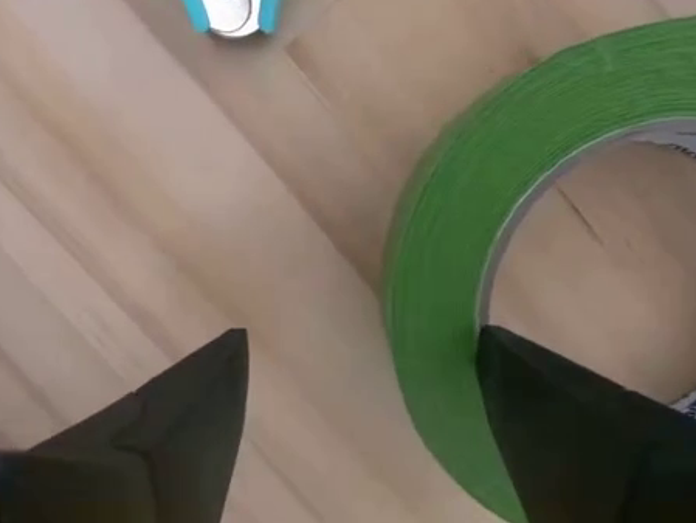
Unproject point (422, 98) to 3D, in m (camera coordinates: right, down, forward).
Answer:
(0.018, -0.041, 0.127)

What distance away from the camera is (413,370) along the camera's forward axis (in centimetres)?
11.3

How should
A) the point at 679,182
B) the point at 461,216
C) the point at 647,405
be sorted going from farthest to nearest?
the point at 679,182 → the point at 461,216 → the point at 647,405

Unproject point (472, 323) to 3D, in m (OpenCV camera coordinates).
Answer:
(0.027, 0.014, 0.112)

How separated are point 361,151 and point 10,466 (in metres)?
0.108

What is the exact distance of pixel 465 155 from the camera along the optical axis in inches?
4.11

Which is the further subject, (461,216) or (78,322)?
(78,322)

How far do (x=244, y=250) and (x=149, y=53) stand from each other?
0.055 meters

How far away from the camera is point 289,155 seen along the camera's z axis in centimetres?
12.9

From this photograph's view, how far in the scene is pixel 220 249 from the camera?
13.3 centimetres

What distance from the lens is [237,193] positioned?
13.0 centimetres

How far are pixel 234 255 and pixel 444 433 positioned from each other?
0.225 feet

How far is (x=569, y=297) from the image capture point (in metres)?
0.136

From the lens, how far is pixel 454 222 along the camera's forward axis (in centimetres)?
10.7

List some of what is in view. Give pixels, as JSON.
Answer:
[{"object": "green tape ring", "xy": [603, 245]}]

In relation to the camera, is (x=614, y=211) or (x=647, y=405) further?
(x=614, y=211)

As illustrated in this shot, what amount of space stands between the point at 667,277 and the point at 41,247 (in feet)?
0.547

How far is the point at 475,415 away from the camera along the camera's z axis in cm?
11.6
